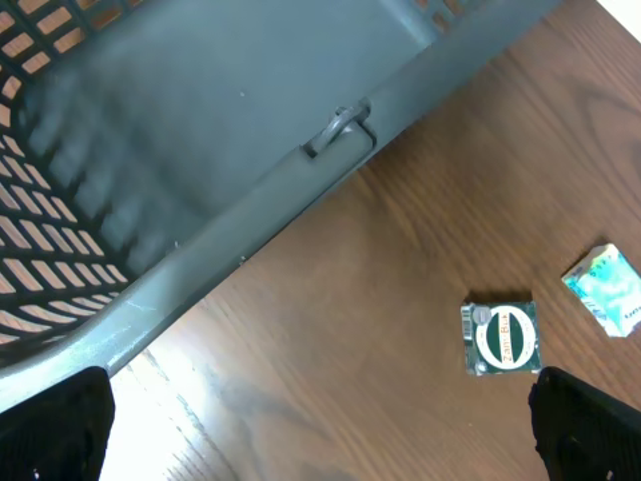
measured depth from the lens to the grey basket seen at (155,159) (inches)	16
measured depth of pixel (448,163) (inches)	17
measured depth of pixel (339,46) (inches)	17
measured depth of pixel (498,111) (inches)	18
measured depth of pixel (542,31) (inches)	18
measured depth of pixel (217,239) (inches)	6
